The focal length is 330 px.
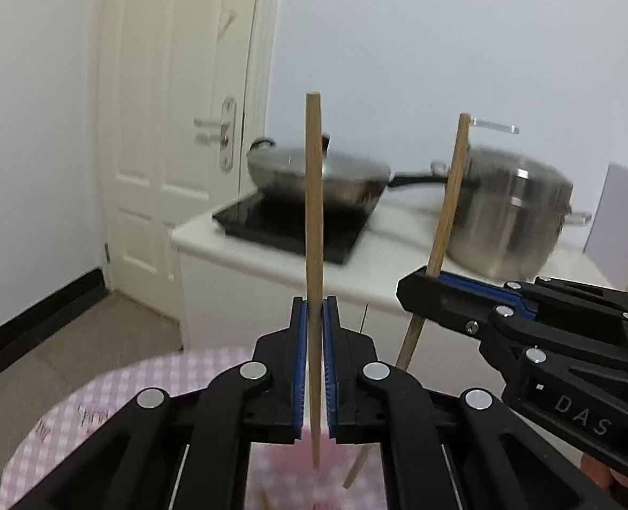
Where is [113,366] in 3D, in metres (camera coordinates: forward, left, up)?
(1.137, 0.823, -0.482)

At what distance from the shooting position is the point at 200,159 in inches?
42.43

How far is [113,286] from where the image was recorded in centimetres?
157.5

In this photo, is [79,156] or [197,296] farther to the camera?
[79,156]

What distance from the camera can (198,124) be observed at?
102.0 centimetres

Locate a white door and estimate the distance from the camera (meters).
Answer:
(173,98), 1.014 meters

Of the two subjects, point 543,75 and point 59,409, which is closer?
point 59,409

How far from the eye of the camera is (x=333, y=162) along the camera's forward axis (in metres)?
0.679

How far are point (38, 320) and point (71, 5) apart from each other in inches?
58.09

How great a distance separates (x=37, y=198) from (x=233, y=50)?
108.5 cm

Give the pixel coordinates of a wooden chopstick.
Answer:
(313,194)

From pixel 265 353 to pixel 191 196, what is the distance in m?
1.171

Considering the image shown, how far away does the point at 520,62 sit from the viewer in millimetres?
649

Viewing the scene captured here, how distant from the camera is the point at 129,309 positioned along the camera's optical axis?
4.870 feet

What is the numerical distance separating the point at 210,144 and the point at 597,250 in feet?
4.241

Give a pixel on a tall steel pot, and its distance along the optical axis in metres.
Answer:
(510, 210), 0.511 metres

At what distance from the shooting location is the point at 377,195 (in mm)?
634

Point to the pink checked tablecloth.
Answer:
(60, 435)

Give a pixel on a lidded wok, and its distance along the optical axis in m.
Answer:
(344, 173), 0.611 m

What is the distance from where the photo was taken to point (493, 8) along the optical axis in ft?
1.990

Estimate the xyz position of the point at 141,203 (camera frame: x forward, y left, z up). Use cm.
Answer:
(126.3, 73.2, 20.7)

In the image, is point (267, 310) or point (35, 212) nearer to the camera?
point (267, 310)

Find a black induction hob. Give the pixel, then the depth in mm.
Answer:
(269, 221), 624 mm
